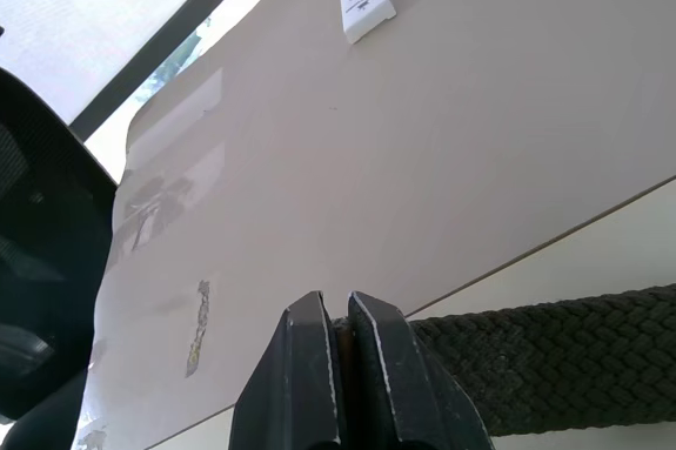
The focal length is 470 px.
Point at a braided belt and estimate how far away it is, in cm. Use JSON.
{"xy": [559, 363], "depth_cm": 9.7}
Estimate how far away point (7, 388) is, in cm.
81.4
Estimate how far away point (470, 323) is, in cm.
10.3
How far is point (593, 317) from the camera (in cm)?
9.8
